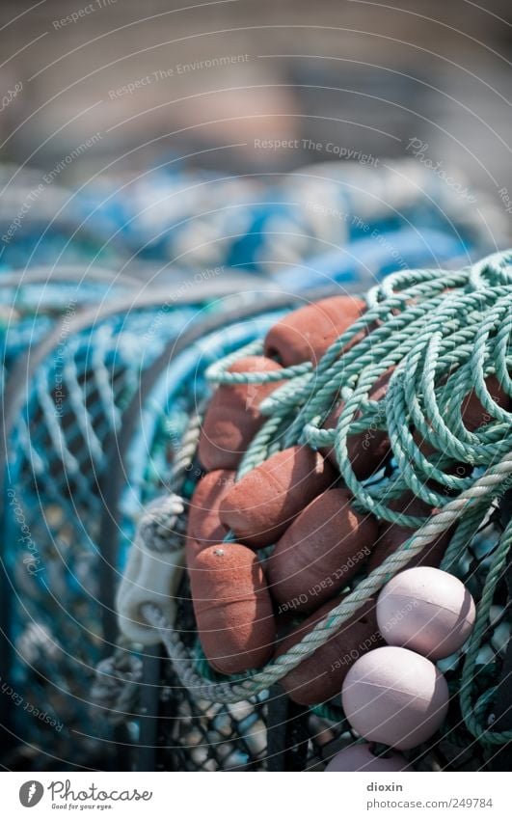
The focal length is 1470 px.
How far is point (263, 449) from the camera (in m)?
1.596
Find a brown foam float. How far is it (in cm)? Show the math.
Position in the image: (275, 495)
Edges: (232, 530), (321, 456)
Size in pixels = √((321 - 232)² + (530 - 456)²) = 116 px
Physical size ≈ 12.0 cm
Depth = focal length × physical size / size in pixels = 1470 × 12.0 / 116 = 152.1 cm
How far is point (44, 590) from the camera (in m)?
1.873
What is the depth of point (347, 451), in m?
1.521
